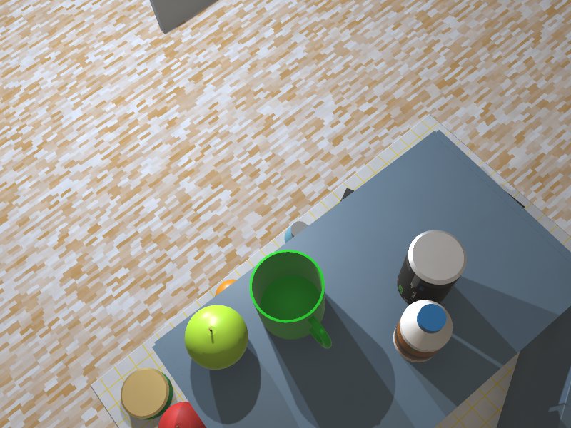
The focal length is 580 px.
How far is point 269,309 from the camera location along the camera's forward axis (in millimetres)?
767

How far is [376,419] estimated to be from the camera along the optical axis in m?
0.708

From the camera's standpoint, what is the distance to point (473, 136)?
2.116 m

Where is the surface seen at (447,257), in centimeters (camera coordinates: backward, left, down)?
(-65.7, -18.5, 4.9)

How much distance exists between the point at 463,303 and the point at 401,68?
1662 mm

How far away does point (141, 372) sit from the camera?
39.60 inches

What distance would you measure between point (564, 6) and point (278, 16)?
1.153m

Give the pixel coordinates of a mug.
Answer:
[290,295]

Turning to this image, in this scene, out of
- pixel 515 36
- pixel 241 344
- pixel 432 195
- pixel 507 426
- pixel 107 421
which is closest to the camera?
pixel 241 344

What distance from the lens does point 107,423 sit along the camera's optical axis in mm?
1801

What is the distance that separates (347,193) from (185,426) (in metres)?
0.512

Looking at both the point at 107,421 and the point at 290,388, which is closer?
the point at 290,388

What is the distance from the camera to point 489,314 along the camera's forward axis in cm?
74.9

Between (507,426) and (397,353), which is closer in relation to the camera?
(397,353)

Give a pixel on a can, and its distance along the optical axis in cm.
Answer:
(431, 267), 65.3 cm

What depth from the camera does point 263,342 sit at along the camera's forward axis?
75.4cm

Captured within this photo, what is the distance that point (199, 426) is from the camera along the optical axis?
0.935m

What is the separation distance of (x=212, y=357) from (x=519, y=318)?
1.293 feet

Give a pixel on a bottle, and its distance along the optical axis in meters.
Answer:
(422,331), 0.640 meters

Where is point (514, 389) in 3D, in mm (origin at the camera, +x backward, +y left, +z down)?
(-944, -375, 287)
